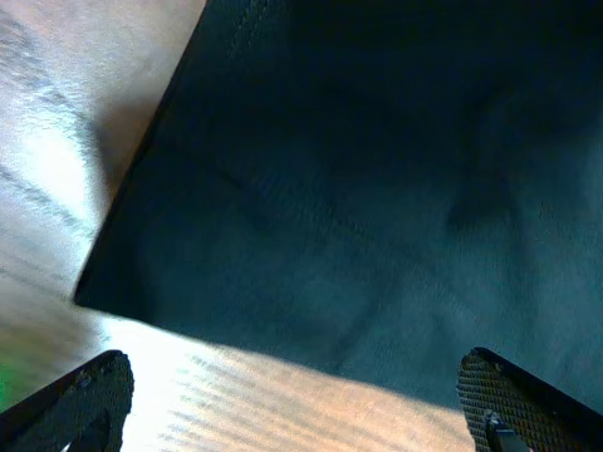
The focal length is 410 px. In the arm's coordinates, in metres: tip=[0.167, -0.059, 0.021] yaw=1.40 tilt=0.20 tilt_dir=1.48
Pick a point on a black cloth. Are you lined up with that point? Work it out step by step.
Black cloth: pixel (403, 200)
Where the gripper would land: (274, 294)
Error right in the image: about 0.038 m
Error up in the image: about 0.028 m
Image right, in the arm's axes = (cos(yaw), sin(yaw)) = (cos(1.40), sin(1.40)) = (0.170, 0.985)
Image up, in the arm's axes = (-sin(yaw), cos(yaw)) = (-0.985, 0.170)
Move = error right * image right + error up * image up = 0.038 * (0.170, 0.985) + 0.028 * (-0.985, 0.170) = (-0.021, 0.042) m
Target = tip + move = (0.167, -0.059) + (-0.021, 0.042) = (0.146, -0.017) m
Distance to move = sqrt((-0.021)^2 + 0.042^2) = 0.047 m
Lined up (within 0.02 m)? 0.047 >= 0.02, so no
